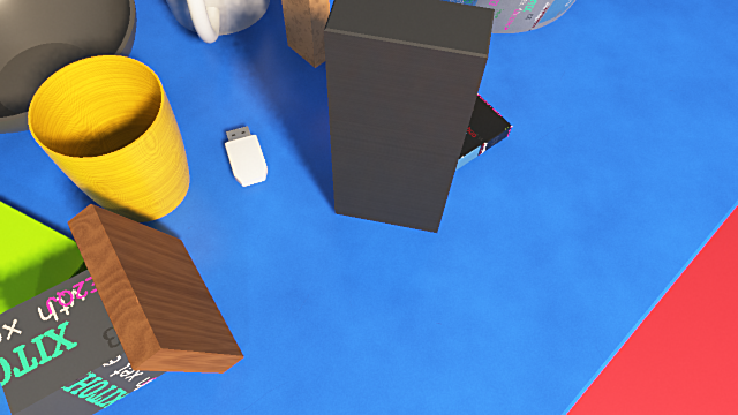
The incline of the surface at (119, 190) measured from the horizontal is 87 degrees.
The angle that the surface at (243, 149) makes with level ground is 0 degrees.
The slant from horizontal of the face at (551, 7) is 74 degrees.
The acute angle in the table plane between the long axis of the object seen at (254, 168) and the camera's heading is 23 degrees.
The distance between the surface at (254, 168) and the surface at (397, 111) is 5.1 inches.
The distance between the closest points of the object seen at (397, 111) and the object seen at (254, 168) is 1.8 inches.
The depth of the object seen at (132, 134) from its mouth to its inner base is 2.9 inches.
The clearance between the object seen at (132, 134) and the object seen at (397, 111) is 3.3 inches.
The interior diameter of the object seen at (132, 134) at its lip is 2.4 inches.
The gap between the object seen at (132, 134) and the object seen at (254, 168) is 0.9 inches.
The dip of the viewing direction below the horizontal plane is 61 degrees.
